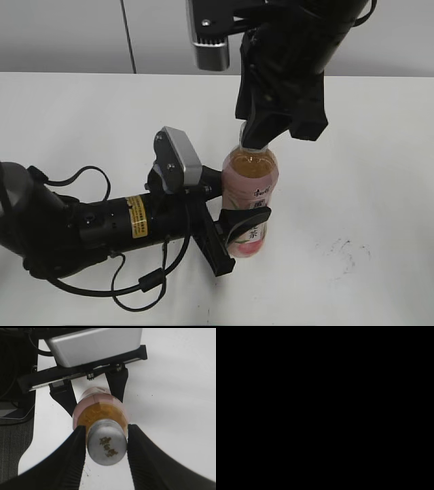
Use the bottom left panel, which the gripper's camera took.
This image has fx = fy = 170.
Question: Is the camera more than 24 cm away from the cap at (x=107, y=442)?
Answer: no

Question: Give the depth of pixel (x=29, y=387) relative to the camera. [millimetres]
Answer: roughly 194 mm

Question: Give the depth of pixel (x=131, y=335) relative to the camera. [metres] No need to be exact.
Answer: roughly 0.12 m

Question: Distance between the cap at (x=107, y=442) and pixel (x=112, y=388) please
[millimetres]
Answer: roughly 112 mm

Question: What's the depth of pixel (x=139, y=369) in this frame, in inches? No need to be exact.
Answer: roughly 13 in

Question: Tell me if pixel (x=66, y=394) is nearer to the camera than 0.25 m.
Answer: yes

